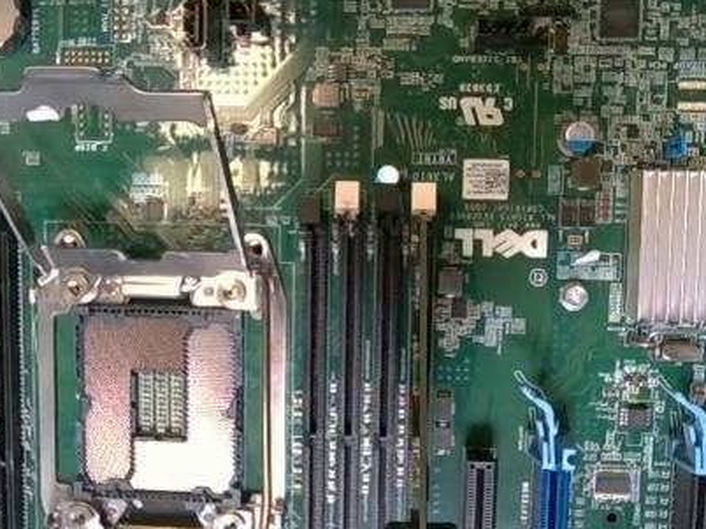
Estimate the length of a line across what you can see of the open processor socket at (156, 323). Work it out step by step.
Physical span ≈ 7.9 cm
Edges: (36, 350), (283, 295)
Span in pixels = √((283 - 36)² + (350 - 295)²) = 253 px
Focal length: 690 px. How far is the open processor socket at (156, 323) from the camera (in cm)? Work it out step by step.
Depth = focal length · physical span / span in pixels = 690 · 7.9 / 253 = 21.5 cm
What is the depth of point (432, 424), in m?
0.206
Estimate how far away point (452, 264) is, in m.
0.202
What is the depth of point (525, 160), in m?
0.197
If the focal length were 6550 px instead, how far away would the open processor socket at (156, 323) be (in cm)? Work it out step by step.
Depth = focal length · physical span / span in pixels = 6550 · 7.9 / 253 = 204.5 cm
